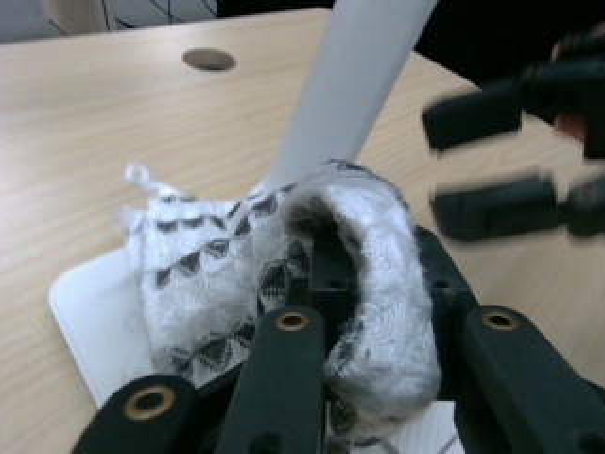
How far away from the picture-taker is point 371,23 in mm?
138

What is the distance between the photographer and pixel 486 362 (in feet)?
0.193

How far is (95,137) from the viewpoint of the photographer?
0.959 feet

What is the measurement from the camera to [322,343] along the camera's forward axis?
6.5 cm

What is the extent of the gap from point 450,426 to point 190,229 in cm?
14.9

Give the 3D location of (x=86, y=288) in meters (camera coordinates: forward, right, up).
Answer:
(0.193, -0.097, -0.028)

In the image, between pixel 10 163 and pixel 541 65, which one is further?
pixel 10 163

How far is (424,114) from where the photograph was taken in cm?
17.3

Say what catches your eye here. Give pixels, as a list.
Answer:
- cloth (212,275)

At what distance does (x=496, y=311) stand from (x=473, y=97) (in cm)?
12.3

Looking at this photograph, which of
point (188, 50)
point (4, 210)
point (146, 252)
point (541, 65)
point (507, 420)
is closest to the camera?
point (507, 420)

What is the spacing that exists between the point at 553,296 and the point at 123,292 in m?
0.247

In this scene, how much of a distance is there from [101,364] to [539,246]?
275mm

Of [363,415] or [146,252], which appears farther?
[146,252]

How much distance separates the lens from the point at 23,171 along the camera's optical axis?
259 millimetres

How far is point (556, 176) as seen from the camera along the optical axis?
0.348 m

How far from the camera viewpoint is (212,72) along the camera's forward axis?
387 mm

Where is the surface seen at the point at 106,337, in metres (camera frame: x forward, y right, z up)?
(0.179, -0.081, -0.046)
